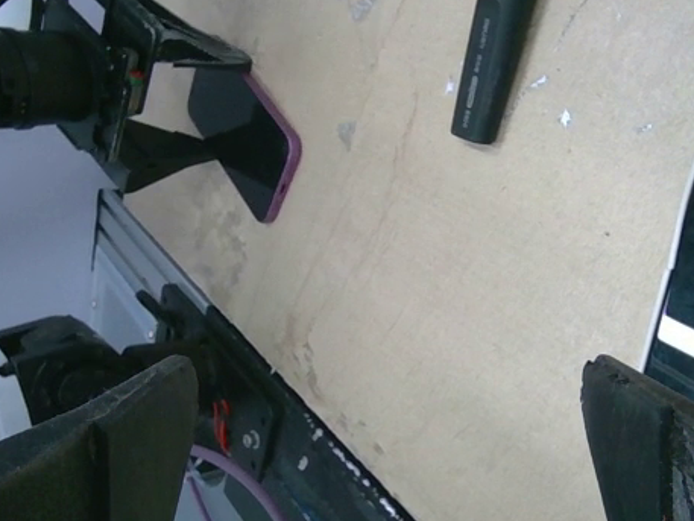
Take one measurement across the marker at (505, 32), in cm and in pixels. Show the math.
Real size ≈ 2.4 cm
Edge pixels: (472, 26), (526, 37)
Size in the image = √((526 - 472)² + (37 - 26)²) = 55 px
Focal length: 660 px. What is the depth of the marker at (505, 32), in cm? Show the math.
Distance = focal length · real size / size in the image = 660 · 2.4 / 55 = 28.8 cm
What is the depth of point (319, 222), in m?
0.418
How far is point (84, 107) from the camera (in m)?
0.412
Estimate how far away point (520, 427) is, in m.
0.310
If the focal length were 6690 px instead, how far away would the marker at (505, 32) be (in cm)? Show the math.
Distance = focal length · real size / size in the image = 6690 · 2.4 / 55 = 291.9 cm
